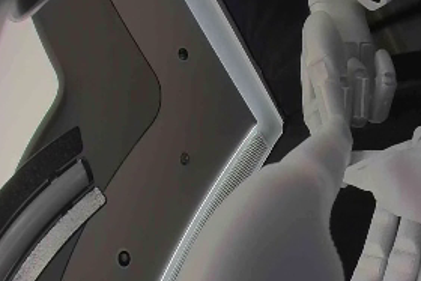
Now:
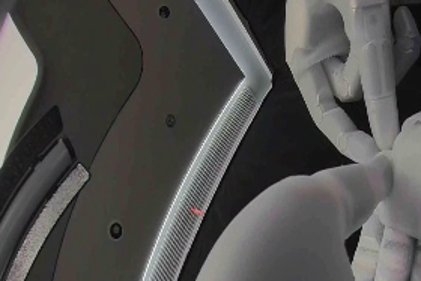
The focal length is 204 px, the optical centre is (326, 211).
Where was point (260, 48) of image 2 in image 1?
[273, 96]
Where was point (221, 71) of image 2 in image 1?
[234, 116]
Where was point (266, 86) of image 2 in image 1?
[277, 132]
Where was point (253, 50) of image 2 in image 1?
[265, 97]
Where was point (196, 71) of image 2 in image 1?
[210, 113]
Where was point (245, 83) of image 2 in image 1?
[257, 128]
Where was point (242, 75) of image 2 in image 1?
[255, 121]
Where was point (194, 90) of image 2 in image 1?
[208, 132]
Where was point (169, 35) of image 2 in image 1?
[186, 76]
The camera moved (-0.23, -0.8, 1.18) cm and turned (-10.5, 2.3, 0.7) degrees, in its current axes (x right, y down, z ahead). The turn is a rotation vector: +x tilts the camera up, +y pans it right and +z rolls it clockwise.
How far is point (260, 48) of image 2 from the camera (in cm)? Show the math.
Same point in image 1: (273, 96)
Lens distortion: too large to triangulate
Depth ~ 134.3 cm
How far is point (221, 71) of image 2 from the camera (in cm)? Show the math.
Same point in image 1: (234, 116)
Lens distortion: too large to triangulate
Depth ~ 120.1 cm
